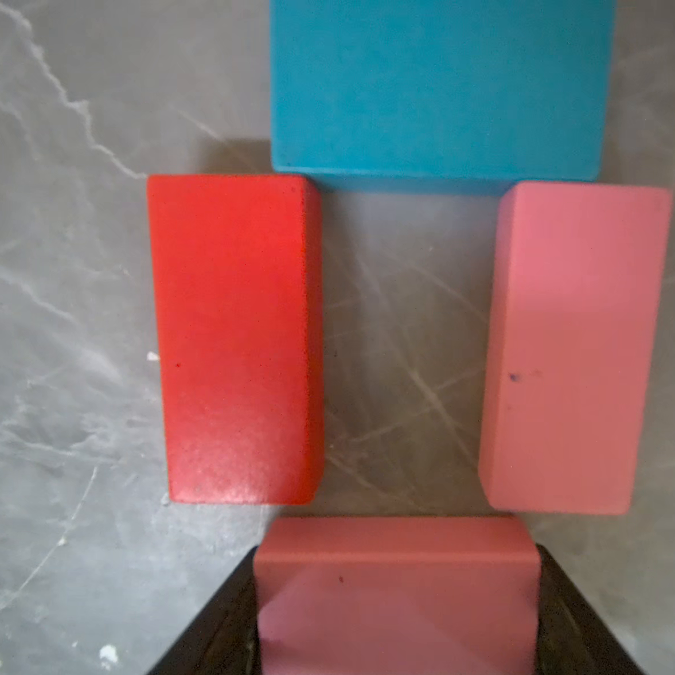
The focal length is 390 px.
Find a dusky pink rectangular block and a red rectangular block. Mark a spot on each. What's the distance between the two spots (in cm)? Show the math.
Dusky pink rectangular block: at (385, 598), depth ≈ 7.9 cm
Red rectangular block: at (235, 230), depth ≈ 6.9 cm
Difference in the image plane ≈ 7.2 cm
Depth difference = 7.9 - 6.9 = 1.0 cm
Total distance = √(difference in the image plane² + depth difference²) = √(7.2² + 1.0²) = 7.3 cm
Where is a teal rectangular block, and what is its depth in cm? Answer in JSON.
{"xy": [419, 82], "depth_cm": 6.6}
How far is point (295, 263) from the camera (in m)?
0.070
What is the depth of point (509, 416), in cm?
7.5
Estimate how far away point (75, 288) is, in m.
0.087
